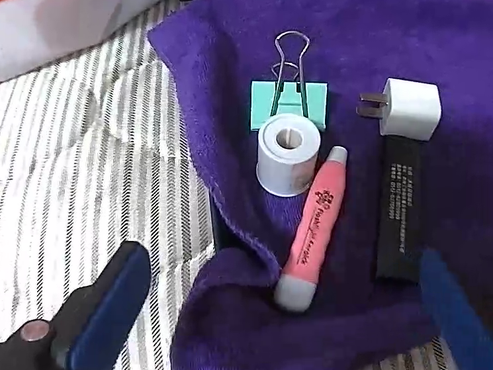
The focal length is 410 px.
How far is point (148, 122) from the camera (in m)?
0.230
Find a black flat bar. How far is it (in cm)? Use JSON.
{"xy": [400, 206], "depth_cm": 19.0}
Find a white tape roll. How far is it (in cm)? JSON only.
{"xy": [290, 155], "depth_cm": 18.2}
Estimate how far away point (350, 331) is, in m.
0.138
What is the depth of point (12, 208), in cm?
18.9
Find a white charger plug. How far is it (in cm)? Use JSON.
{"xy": [409, 108], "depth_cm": 20.8}
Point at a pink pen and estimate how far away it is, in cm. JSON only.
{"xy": [314, 232], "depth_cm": 17.9}
